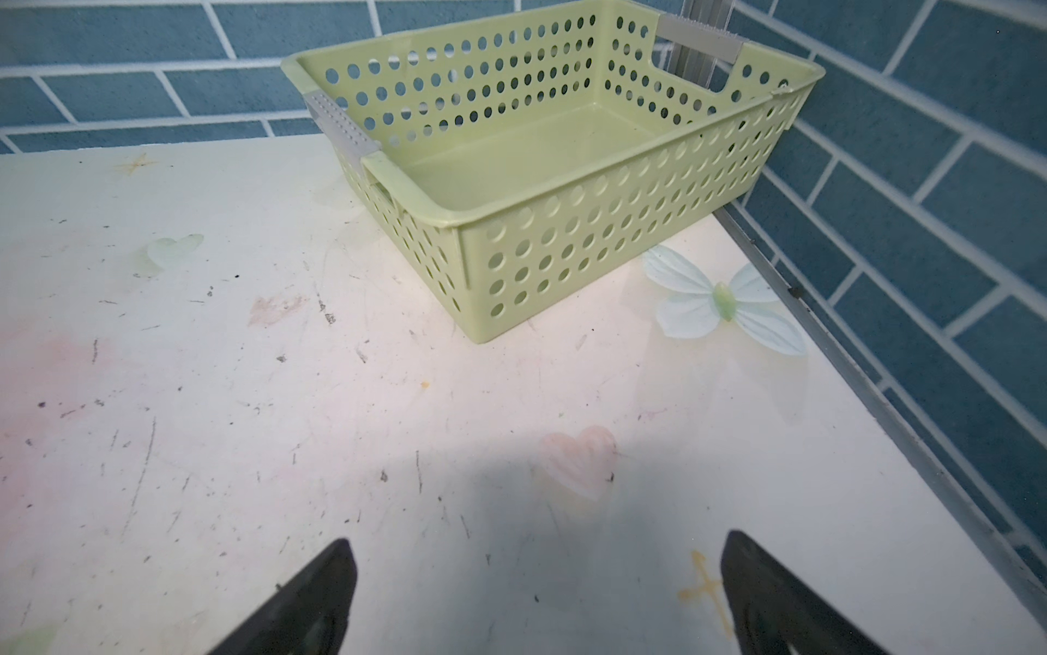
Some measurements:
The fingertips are 6 centimetres off the tabletop.
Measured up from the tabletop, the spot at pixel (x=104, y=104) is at 2 centimetres.
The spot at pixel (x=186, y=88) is 3 centimetres above the tabletop.
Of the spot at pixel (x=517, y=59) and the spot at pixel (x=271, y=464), the spot at pixel (x=271, y=464) is lower.
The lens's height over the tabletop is 17 centimetres.
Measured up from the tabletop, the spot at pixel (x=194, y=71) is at 4 centimetres.
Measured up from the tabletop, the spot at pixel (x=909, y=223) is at 4 centimetres.
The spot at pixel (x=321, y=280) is 0 centimetres above the tabletop.
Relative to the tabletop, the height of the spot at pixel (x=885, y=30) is 11 centimetres.
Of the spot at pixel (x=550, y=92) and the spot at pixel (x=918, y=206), the spot at pixel (x=918, y=206) is higher.
